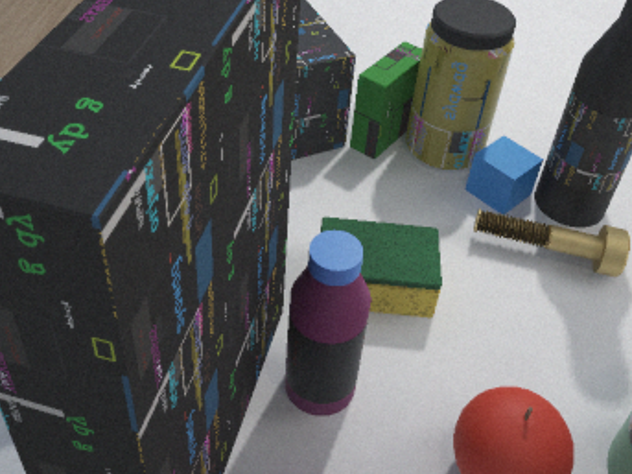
Based on this photo, what's the distance between the box at pixel (131, 237) and pixel (542, 292)? No need to be exact. Tell me briefly.
Answer:
Roughly 0.43 m.
Relative to the camera, is the box at pixel (131, 237) farther off than the bolt at pixel (568, 242)?
Answer:
no
Which object lies further away from the lens, the cube at pixel (503, 174) or pixel (65, 111)? Answer in a sentence.
Answer:
My answer is the cube at pixel (503, 174).
Distance, the cube at pixel (503, 174) to the sponge at pixel (397, 264)? No need to be exact. Tell me briefly.
Answer:
Straight line: 0.14 m.
How far away from the viewer does the sponge at pixel (397, 264) sit? No need to be exact. Answer in a sentence.
Answer:
I'd say 0.53 m.
When you look at this picture and think about how far things are from the camera, which would you say is nearer, pixel (373, 445) or pixel (30, 430)? Tell me briefly.
Answer:
Going with pixel (30, 430).
